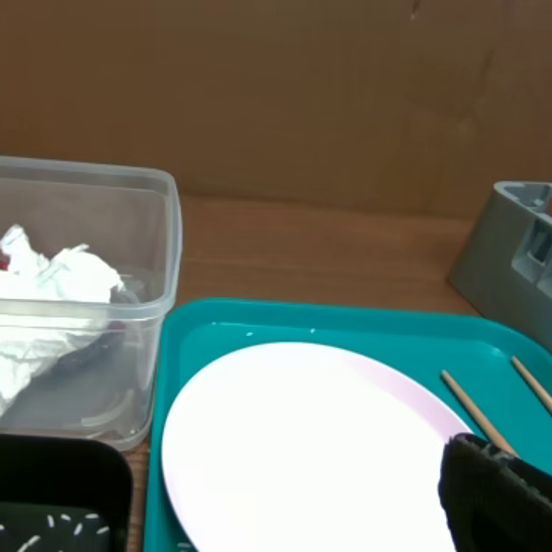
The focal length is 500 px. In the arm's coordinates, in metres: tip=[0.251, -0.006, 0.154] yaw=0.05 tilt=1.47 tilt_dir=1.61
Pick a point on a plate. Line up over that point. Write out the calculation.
Plate: at (307, 434)
Where the gripper would land: below the picture
Offset right in the picture ≈ 0.082 m
Offset up in the picture ≈ 0.144 m
Picture right, in the arm's axes = (cos(yaw), sin(yaw)) = (cos(0.05), sin(0.05)) = (0.999, 0.050)
Picture up, in the arm's axes = (-sin(yaw), cos(yaw)) = (-0.050, 0.999)
Move = offset right × picture right + offset up × picture up = 0.082 × (0.999, 0.050) + 0.144 × (-0.050, 0.999) = (0.075, 0.148) m
Target = tip + move = (0.251, -0.006) + (0.075, 0.148) = (0.326, 0.142) m
Distance to move = √(0.075² + 0.148²) = 0.166 m
Lined up before moving (within 0.02 m)? 0.166 ≥ 0.02, so no
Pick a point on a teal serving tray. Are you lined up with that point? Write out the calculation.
Teal serving tray: at (427, 344)
Where the gripper would land: below the picture
Offset right in the picture ≈ 0.201 m
Offset up in the picture ≈ 0.250 m
Picture right, in the arm's axes = (cos(yaw), sin(yaw)) = (cos(0.05), sin(0.05)) = (0.999, 0.050)
Picture up, in the arm's axes = (-sin(yaw), cos(yaw)) = (-0.050, 0.999)
Move = offset right × picture right + offset up × picture up = 0.201 × (0.999, 0.050) + 0.250 × (-0.050, 0.999) = (0.188, 0.260) m
Target = tip + move = (0.251, -0.006) + (0.188, 0.260) = (0.439, 0.254) m
Distance to move = √(0.188² + 0.260²) = 0.321 m
Lined up (within 0.02 m)? 0.321 ≥ 0.02, so no
